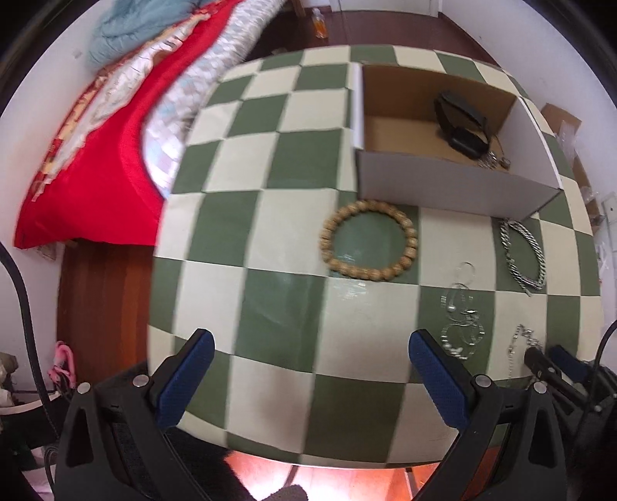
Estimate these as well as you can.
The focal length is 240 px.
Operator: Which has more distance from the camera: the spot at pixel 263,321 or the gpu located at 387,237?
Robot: I can't tell, because I don't see any gpu.
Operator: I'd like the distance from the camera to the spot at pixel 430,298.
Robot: Around 6.7 inches.
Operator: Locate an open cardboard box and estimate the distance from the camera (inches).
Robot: 444,189, 6.1 inches
